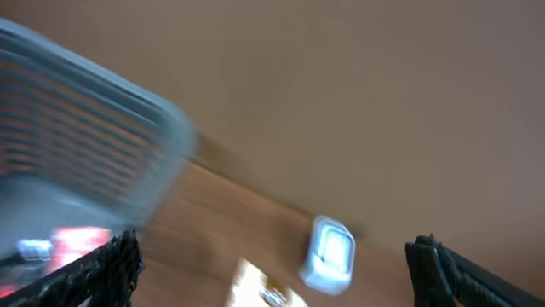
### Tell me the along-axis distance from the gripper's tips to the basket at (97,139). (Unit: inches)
About 11.2 inches

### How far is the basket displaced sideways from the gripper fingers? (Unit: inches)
Left 9.7 inches

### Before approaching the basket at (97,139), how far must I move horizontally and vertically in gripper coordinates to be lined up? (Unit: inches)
Left 9.7 inches, down 3.1 inches

